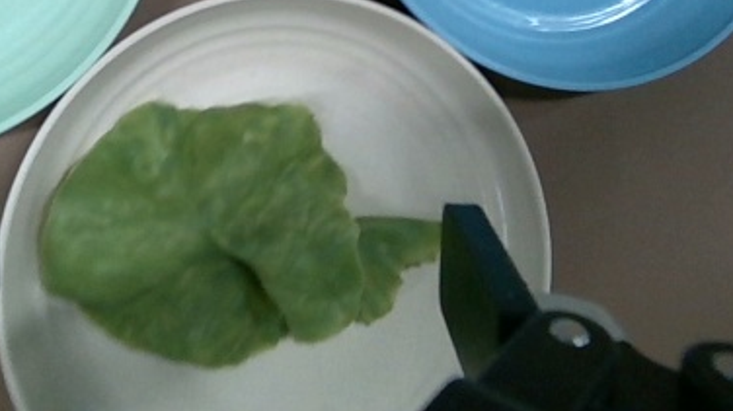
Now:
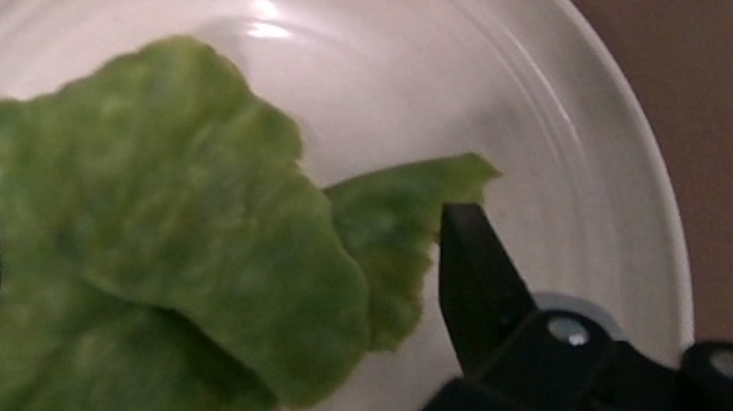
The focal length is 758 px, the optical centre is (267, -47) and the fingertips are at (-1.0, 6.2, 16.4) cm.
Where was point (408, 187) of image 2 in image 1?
[400, 232]
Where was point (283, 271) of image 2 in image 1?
[322, 262]
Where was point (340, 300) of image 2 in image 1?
[348, 288]
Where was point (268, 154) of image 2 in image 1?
[326, 189]
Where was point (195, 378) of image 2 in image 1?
[246, 309]
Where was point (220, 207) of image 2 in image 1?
[293, 214]
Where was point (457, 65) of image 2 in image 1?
[447, 165]
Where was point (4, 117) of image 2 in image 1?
[170, 118]
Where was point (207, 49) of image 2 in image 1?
[311, 116]
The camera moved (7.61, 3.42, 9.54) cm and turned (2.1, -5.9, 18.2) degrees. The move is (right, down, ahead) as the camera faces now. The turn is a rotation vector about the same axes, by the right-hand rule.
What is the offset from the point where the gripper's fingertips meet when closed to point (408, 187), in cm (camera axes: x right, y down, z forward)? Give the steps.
Same point in image 1: (400, 232)
Lens distortion: small
Without the rotation = (400, 232) rotated by (-2.1, 5.9, -18.2) degrees = (573, 202)
Parallax in x = 573 - 408 = 165 px
Pixels from centre = 573 - 267 = 306 px
Depth = (focal length * move right - pixels from centre * move ahead) / parallax = (758 * 7.61 - 306 * 9.54) / 165 = (5768.38 - 2919.24) / 165 = 2849.14 / 165 = 17.3 cm
Right of the camera = (x - centre x) * depth / focal length = (408 - 267) * 17.3 / 758 = 3.2 cm
Down from the camera = (y - centre y) * depth / focal length = (187 - (-47)) * 17.3 / 758 = 5.3 cm
Offset = (right, down, depth) - fingertips = (3.2, 5.3, 17.3) - (-1.0, 6.2, 16.4) = (4.2, -0.9, 0.9) cm
Between the fingers? maybe
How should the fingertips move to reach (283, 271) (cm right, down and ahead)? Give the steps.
Same point in image 1: (322, 262)
Lens distortion: small
Without the rotation = (322, 262) rotated by (-2.1, 5.9, -18.2) degrees = (504, 254)
Parallax in x = 504 - 283 = 221 px
Pixels from centre = 504 - 267 = 237 px
Depth = (focal length * move right - pixels from centre * move ahead) / parallax = (758 * 7.61 - 237 * 9.54) / 221 = (5768.38 - 2260.98) / 221 = 3507.4 / 221 = 15.9 cm
Right of the camera = (x - centre x) * depth / focal length = (283 - 267) * 15.9 / 758 = 0.3 cm
Down from the camera = (y - centre y) * depth / focal length = (271 - (-47)) * 15.9 / 758 = 6.7 cm
Offset = (right, down, depth) - fingertips = (0.3, 6.7, 15.9) - (-1.0, 6.2, 16.4) = (1.3, 0.5, -0.5) cm
Between the fingers? yes
